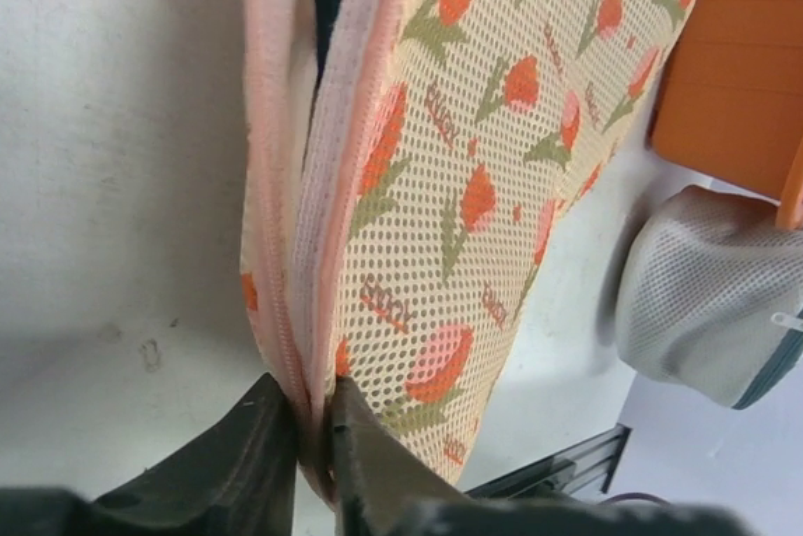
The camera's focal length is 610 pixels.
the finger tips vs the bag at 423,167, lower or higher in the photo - lower
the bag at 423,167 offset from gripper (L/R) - right by 0.029 metres
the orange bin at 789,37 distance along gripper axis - 0.278 metres
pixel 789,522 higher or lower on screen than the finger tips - lower
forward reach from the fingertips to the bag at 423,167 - 0.051 metres
